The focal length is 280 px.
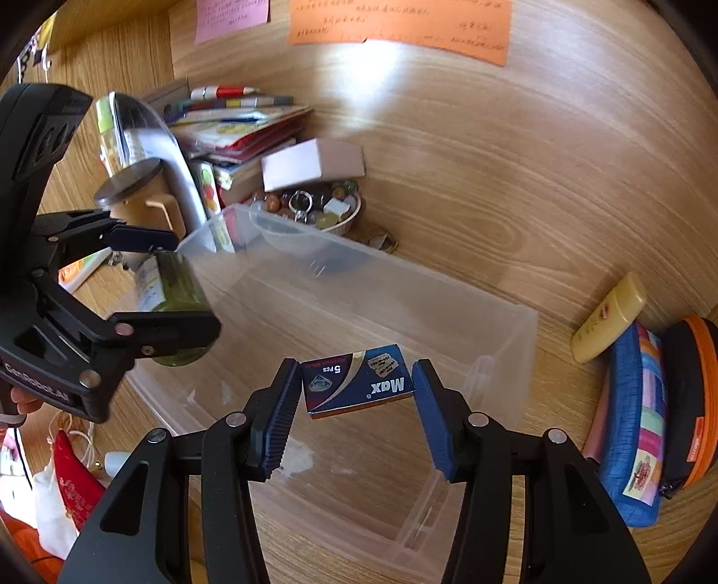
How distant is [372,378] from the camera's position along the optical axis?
119 millimetres

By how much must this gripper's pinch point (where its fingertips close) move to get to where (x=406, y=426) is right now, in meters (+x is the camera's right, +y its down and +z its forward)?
(0.036, 0.055, 0.053)

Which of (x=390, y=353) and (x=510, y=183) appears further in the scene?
(x=510, y=183)

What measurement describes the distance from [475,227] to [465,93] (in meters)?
0.127

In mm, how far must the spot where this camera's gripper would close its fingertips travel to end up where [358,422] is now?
75

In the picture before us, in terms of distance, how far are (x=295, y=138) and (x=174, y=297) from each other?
0.235m

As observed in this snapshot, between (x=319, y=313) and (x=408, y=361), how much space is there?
0.087m

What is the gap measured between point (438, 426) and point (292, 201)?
22.3cm

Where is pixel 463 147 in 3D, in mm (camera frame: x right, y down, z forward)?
(94, -131, 201)

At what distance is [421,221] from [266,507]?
28.5 centimetres

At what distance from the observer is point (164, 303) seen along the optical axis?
0.103 meters

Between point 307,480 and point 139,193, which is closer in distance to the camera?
point 307,480

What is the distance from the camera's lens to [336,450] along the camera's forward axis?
0.170 metres

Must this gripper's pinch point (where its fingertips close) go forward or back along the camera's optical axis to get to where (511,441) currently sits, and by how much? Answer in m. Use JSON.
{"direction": "back", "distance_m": 0.062}

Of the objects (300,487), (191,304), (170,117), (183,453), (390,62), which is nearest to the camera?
(183,453)

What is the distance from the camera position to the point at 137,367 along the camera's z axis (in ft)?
0.639

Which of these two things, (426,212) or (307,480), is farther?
(426,212)

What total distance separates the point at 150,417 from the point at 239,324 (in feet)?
0.392

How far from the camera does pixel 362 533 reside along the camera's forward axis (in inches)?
5.19

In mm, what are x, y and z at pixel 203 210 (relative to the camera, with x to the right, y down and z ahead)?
(-159, -93, 252)

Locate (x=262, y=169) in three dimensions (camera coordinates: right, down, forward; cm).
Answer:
(-8.9, -12.6, 23.8)

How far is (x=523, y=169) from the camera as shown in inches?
7.20

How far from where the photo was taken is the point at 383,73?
18.5 cm

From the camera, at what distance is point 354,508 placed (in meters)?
0.144

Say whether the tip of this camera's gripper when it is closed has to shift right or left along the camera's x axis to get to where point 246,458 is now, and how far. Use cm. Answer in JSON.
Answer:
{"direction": "left", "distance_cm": 3.0}

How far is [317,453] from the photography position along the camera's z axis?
16.8cm

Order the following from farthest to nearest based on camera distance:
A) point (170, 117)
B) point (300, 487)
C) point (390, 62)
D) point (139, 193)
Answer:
point (170, 117) → point (139, 193) → point (390, 62) → point (300, 487)
